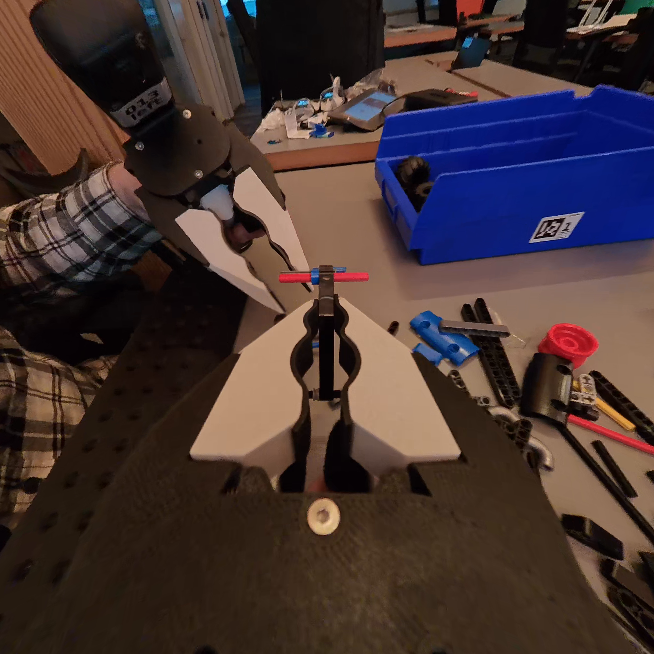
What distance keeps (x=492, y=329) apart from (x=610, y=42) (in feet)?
8.995

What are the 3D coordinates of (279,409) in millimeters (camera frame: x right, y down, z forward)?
(-13, 22, 74)

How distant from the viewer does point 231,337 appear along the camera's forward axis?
261mm

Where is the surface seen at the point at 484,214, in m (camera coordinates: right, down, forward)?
(0.150, -0.107, 0.262)

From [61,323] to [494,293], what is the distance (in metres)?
0.618

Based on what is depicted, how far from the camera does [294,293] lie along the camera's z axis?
305mm

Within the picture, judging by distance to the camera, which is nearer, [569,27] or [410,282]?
[410,282]

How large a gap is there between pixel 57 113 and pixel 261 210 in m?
0.456

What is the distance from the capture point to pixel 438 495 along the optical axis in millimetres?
56

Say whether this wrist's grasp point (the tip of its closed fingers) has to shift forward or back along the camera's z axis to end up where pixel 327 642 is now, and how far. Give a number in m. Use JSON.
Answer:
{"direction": "back", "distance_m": 0.116}

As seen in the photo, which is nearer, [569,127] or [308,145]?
[569,127]

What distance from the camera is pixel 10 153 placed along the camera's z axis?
1.890m

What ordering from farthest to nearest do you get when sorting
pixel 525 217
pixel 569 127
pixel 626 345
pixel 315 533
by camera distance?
pixel 569 127 > pixel 525 217 > pixel 626 345 > pixel 315 533

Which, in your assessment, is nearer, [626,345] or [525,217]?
[626,345]

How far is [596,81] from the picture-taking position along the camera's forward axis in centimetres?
180.1

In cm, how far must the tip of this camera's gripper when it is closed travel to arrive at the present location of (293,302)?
14.8

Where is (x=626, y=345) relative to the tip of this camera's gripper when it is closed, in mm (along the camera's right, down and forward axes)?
(242, 30, 70)

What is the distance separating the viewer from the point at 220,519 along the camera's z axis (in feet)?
0.160

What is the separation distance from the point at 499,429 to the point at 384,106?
2.356 ft

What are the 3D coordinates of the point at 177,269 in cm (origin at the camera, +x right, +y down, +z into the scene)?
(-17.5, -6.7, 32.2)

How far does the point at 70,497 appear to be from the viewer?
0.556ft

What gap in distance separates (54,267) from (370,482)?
39.5 cm

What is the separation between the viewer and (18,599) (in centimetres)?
14.0

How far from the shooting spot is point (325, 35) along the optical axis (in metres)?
0.742

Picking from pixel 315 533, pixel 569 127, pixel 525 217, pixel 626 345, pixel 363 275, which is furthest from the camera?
pixel 569 127

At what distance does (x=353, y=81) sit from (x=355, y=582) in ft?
3.486

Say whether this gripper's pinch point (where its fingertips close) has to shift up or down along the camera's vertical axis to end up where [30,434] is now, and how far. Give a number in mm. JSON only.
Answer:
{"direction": "down", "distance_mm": 94}
